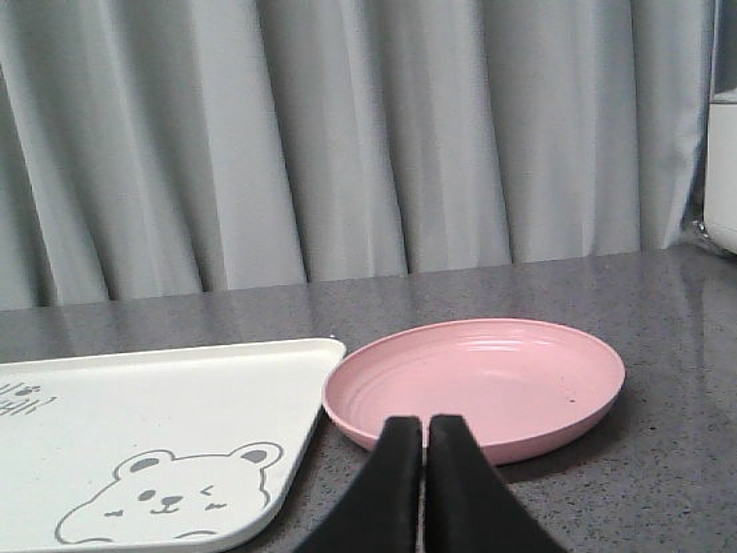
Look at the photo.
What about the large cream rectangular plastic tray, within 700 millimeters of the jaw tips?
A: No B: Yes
B

